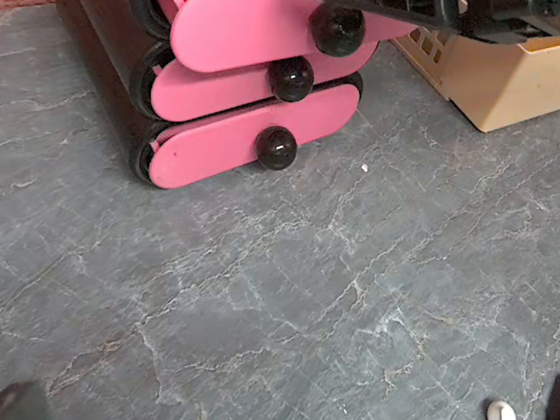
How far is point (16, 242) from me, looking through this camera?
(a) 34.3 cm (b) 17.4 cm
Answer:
a
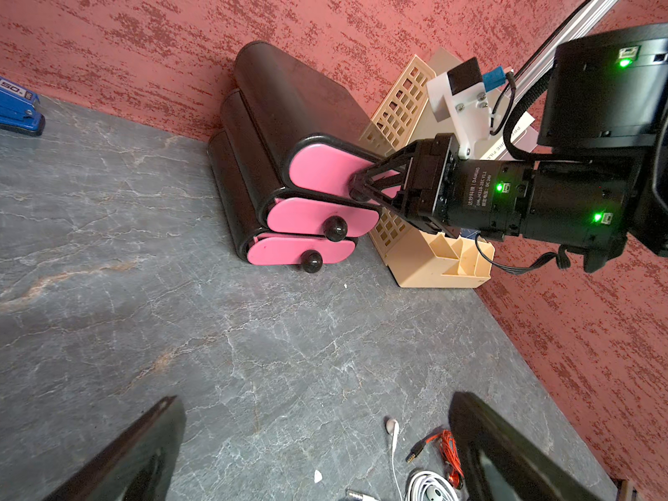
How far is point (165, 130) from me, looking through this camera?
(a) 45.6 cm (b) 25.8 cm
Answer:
a
